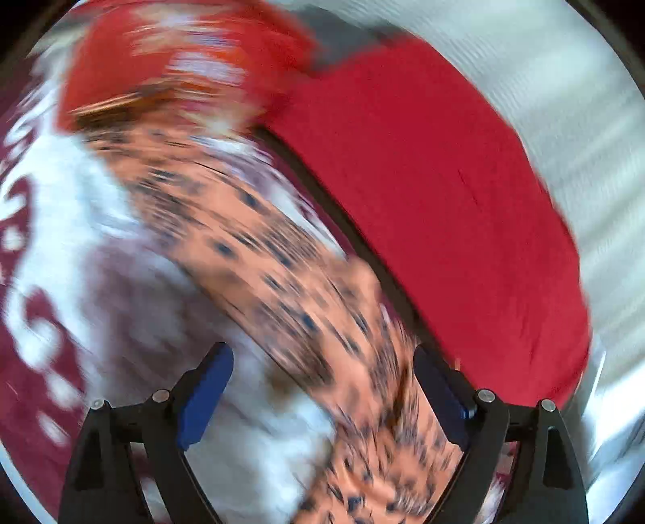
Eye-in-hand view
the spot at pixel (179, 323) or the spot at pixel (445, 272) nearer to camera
The spot at pixel (179, 323)
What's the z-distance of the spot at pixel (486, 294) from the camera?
Around 454 mm
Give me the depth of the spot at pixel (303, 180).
Around 410 mm
